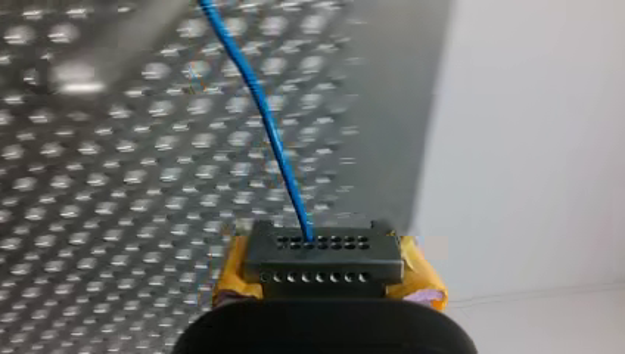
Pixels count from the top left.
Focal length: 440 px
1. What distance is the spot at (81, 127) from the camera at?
approximately 9.3 in
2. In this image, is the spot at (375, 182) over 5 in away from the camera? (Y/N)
Y
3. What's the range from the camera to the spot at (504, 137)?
approximately 11.3 in
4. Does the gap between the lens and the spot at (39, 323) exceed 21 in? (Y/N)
N
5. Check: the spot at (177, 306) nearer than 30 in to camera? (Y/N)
Y
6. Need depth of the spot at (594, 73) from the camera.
approximately 10.6 in
